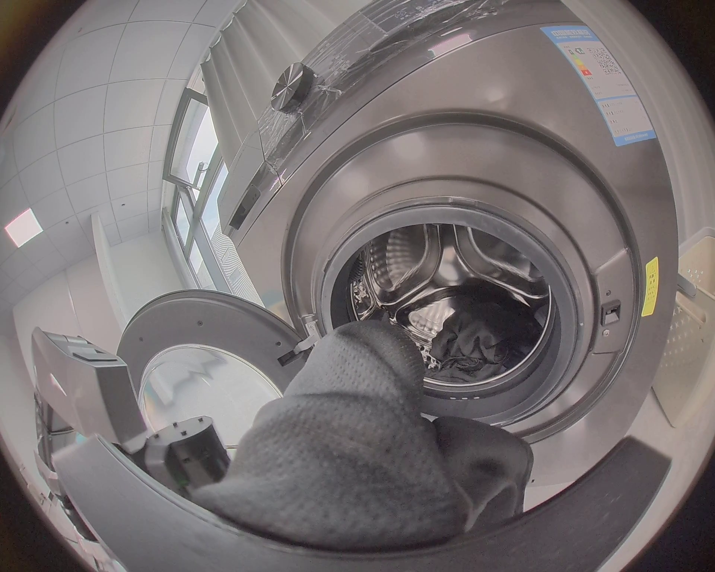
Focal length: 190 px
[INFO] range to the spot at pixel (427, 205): 5.8 in.
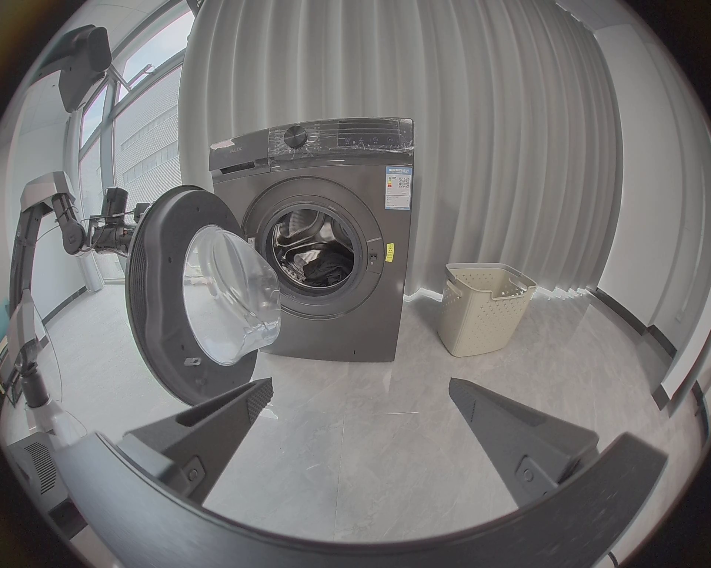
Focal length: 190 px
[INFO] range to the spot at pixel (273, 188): 18.3 in.
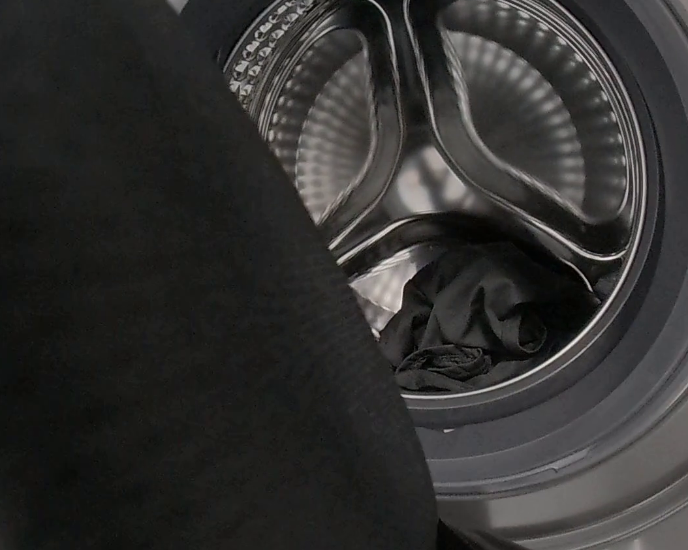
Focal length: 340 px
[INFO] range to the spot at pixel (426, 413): 8.8 in.
